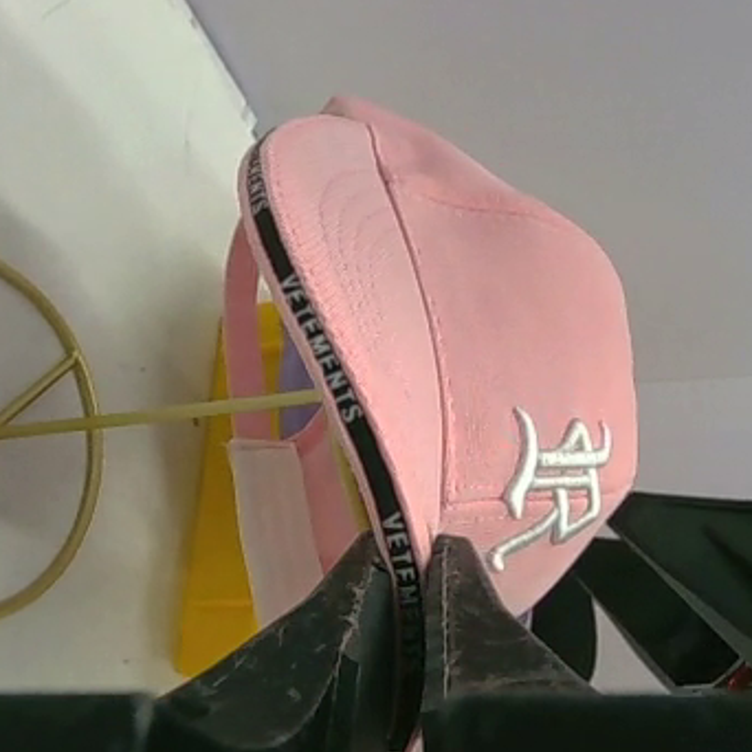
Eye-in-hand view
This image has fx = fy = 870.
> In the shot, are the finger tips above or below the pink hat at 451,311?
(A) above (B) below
B
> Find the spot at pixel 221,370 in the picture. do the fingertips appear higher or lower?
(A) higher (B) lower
B
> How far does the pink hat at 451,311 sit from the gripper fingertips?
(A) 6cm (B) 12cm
A
